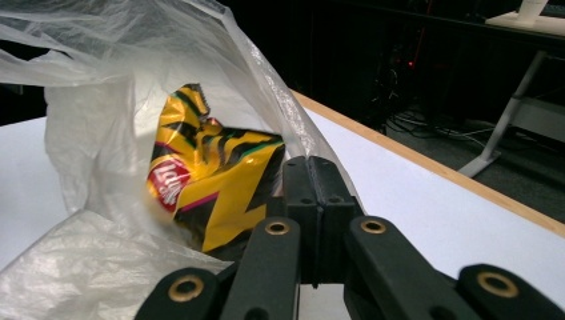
pixel [41, 167] compared to the chip packet near [213, 194], nearer ... chip packet near [213, 194]
nearer item, pixel [341, 74] vs pixel [467, 42] ... pixel [467, 42]
true distance the chip packet near [213, 194] to pixel [443, 242] (meters) ... 0.311
pixel [488, 23] observed depth (meters) ... 0.984
pixel [375, 28] z-depth (meters) ... 1.565
closer one (pixel [425, 147], pixel [443, 242]) ... pixel [443, 242]
pixel [375, 28] / pixel [425, 147] distance (meters) ... 0.750
3D dist pixel [488, 23] to pixel [341, 74] (meters) ... 0.816
